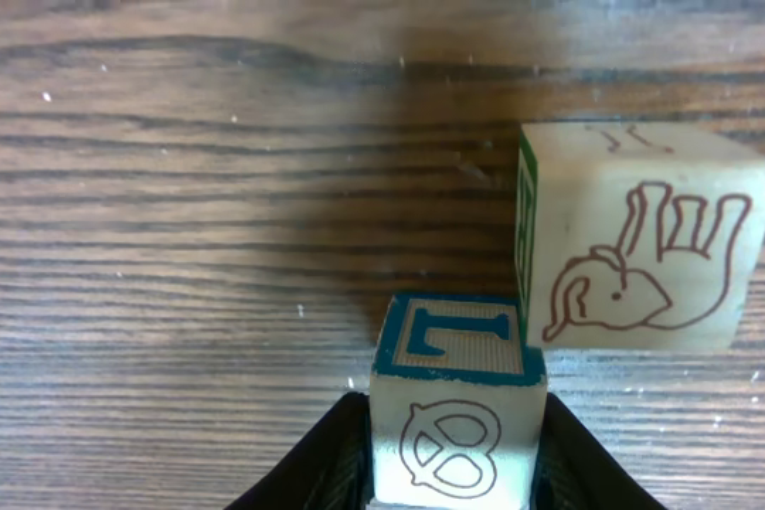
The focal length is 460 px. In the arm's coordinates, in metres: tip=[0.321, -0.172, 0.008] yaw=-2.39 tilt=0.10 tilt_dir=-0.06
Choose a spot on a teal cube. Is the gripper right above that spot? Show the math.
Teal cube: at (459, 340)
Where the gripper would land: (434, 418)
Error right in the image ≈ 0.005 m
Error up in the image ≈ 0.021 m
Image right, in the arm's axes = (cos(yaw), sin(yaw)) = (cos(-2.39), sin(-2.39)) = (-0.731, -0.683)
Image up, in the arm's axes = (-sin(yaw), cos(yaw)) = (0.683, -0.731)
Move = error right × image right + error up × image up = 0.005 × (-0.731, -0.683) + 0.021 × (0.683, -0.731) = (0.011, -0.019) m
New position = tip + move = (0.321, -0.172) + (0.011, -0.019) = (0.332, -0.191) m
Distance to move = √(0.011² + (-0.019)²) = 0.022 m
Lined up (within 0.02 m)? 0.022 ≥ 0.02, so no
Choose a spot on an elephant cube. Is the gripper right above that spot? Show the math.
Elephant cube: at (643, 233)
Where the gripper would land: (434, 418)
Error right in the image ≈ 0.029 m
Error up in the image ≈ 0.047 m
Image right, in the arm's axes = (cos(yaw), sin(yaw)) = (cos(-2.39), sin(-2.39)) = (-0.731, -0.683)
Image up, in the arm's axes = (-sin(yaw), cos(yaw)) = (0.683, -0.731)
Move = error right × image right + error up × image up = 0.029 × (-0.731, -0.683) + 0.047 × (0.683, -0.731) = (0.011, -0.054) m
New position = tip + move = (0.321, -0.172) + (0.011, -0.054) = (0.332, -0.226) m
Distance to move = √(0.011² + (-0.054)²) = 0.055 m
Lined up (within 0.02 m)? 0.055 ≥ 0.02, so no
